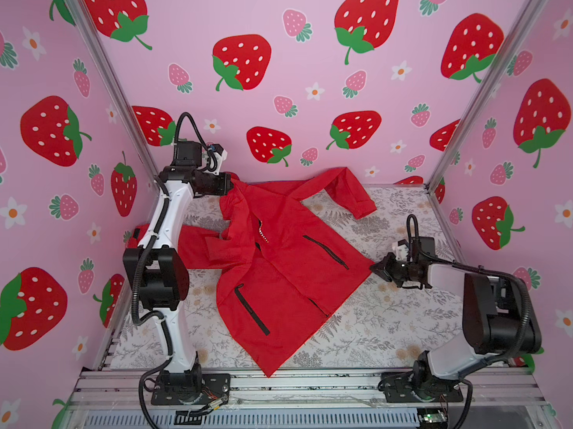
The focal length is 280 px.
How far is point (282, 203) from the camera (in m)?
1.09
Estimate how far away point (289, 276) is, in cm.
95.0
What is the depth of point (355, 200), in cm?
110.2
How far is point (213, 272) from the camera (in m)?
0.97
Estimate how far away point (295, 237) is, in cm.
105.4
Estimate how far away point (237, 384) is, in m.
0.77
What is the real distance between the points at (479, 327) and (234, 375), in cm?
60.9
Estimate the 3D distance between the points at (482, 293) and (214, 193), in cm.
65.0
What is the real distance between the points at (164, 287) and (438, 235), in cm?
98.6
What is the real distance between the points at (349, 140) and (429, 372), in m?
0.80
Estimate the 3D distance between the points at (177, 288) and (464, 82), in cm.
104.8
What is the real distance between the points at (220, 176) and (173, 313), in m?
0.39
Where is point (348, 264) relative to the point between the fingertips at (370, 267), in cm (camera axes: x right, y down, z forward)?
-6.5, -0.6, 3.1
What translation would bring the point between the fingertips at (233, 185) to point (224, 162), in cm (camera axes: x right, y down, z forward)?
-1.5, -6.2, -7.0
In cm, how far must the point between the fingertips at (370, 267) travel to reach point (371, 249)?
9.7
